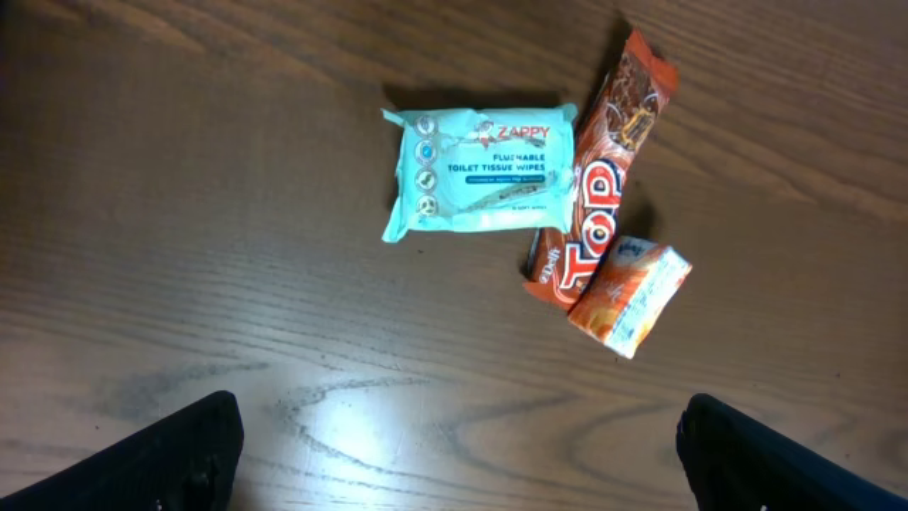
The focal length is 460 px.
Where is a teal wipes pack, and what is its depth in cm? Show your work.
Location: (487, 158)
Opposite edges: (395, 176), (571, 170)
Apparent span = sqrt((571 - 395)**2 + (176 - 170)**2) = 176 px
True span ~ 10.9 cm
Distance from the camera = focal length * true span / apparent span = 460 * 10.9 / 176 = 28.5 cm
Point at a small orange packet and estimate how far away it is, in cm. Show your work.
Location: (644, 270)
Opposite edges: (598, 338), (660, 245)
Apparent span = sqrt((660 - 598)**2 + (338 - 245)**2) = 112 px
True span ~ 7.0 cm
Distance from the camera = focal length * true span / apparent span = 460 * 7.0 / 112 = 28.8 cm
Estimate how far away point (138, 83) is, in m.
0.256
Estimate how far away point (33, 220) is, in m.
0.256
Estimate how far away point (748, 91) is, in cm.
33.6
